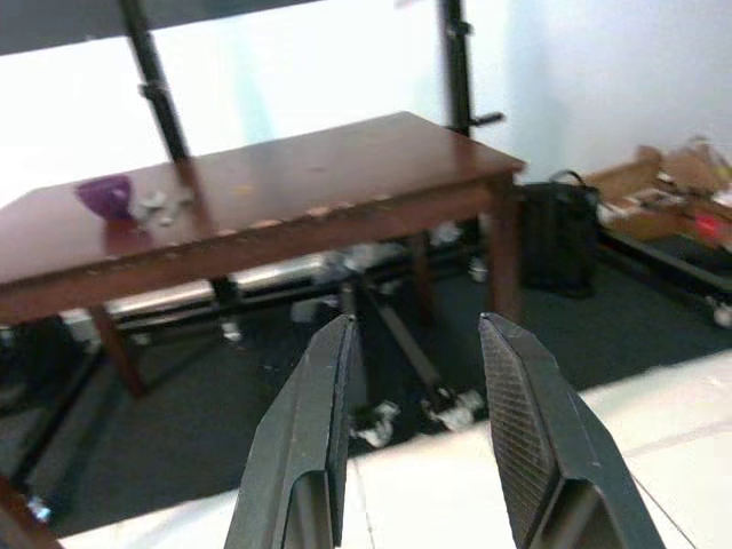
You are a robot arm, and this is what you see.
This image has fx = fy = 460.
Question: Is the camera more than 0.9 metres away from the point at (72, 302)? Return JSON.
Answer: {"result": false}

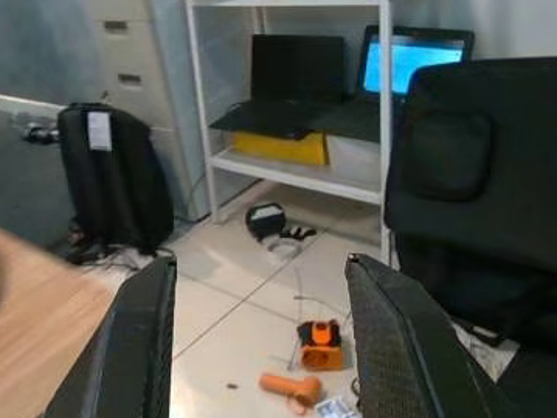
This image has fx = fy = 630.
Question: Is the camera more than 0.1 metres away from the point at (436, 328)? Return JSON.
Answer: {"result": false}

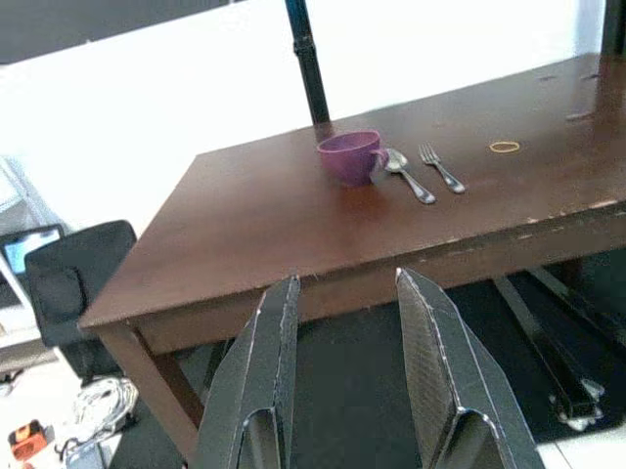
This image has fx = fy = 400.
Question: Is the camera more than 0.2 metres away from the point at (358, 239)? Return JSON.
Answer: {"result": true}

